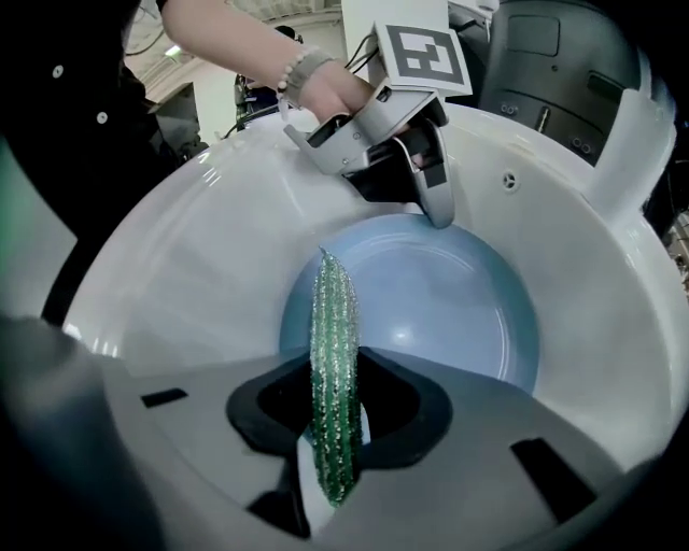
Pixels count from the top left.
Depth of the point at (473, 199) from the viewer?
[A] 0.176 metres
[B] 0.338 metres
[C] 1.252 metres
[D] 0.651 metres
A
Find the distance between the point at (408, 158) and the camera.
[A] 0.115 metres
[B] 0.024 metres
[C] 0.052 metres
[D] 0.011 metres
A
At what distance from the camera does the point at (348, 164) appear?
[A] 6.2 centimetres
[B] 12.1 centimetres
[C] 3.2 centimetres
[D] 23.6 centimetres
B
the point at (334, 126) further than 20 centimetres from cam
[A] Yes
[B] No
B
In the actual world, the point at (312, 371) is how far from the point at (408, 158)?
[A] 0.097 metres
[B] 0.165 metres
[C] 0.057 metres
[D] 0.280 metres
B
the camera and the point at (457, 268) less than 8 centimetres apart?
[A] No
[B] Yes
A
